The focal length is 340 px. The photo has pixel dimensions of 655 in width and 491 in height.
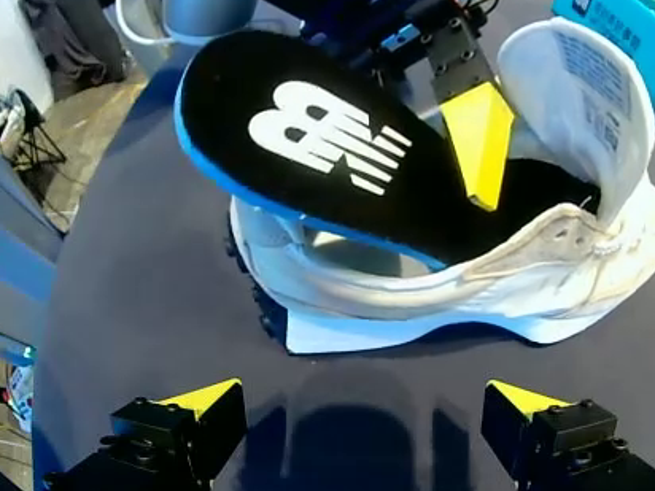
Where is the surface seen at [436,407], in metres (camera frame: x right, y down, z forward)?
(0.060, 0.092, 0.165)

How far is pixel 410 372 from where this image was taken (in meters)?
0.18

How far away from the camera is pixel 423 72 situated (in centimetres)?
30.2

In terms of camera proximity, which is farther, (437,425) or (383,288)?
(437,425)

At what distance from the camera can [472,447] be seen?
15.1 cm

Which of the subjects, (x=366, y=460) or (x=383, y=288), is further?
(x=366, y=460)

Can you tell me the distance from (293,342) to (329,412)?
1.77 inches

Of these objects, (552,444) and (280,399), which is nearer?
(552,444)

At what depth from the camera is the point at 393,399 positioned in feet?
0.56

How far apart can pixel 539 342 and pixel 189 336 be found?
8.86 inches

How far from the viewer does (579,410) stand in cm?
5.9

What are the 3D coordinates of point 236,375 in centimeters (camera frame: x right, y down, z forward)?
(-5.7, 7.7, 18.5)

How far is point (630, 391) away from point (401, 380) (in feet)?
0.57

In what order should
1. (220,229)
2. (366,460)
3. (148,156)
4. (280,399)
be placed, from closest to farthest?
(366,460), (280,399), (220,229), (148,156)

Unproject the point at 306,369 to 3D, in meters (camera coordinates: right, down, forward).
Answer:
(-0.013, 0.071, 0.184)

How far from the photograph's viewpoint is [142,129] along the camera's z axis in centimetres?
30.6

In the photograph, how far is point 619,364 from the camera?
0.16 m

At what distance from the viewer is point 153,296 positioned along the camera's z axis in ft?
0.70

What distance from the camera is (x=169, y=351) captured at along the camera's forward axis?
195 millimetres

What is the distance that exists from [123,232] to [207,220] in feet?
0.27

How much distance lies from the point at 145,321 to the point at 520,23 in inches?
24.19

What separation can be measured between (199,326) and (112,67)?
2.60 m

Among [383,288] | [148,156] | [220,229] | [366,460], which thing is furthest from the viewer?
[148,156]
